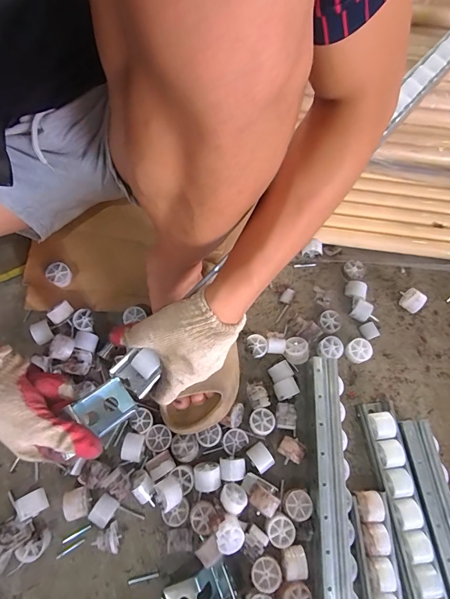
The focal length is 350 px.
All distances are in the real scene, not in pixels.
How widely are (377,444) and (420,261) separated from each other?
1.093ft

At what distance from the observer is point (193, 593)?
1.371ft

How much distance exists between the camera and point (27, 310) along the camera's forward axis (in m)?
0.550

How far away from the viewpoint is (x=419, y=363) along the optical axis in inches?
21.85

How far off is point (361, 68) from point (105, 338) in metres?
0.462

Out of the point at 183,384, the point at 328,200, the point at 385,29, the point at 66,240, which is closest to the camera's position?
the point at 385,29

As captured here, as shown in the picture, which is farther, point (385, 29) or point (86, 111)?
point (86, 111)

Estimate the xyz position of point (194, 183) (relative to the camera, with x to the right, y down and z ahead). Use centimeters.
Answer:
(-2.2, -8.4, 25.6)

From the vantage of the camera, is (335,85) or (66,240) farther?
(66,240)

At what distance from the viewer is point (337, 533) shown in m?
0.434

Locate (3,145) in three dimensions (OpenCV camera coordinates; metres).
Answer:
(-0.253, -0.176, 0.405)

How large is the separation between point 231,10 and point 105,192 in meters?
0.384

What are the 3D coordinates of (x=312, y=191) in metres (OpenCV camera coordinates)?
(0.076, -0.093, 0.305)

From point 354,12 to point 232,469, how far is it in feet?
1.572

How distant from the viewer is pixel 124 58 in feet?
0.662

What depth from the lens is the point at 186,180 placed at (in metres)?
0.257

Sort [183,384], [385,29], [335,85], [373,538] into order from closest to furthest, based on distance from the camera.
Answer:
[385,29] → [335,85] → [183,384] → [373,538]

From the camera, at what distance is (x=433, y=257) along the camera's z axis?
24.64 inches

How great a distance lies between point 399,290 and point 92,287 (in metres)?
0.505

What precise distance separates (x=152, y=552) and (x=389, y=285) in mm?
529

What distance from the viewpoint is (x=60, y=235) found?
58.2 cm

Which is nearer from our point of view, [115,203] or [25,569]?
[25,569]

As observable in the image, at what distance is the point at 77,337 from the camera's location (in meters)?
0.523
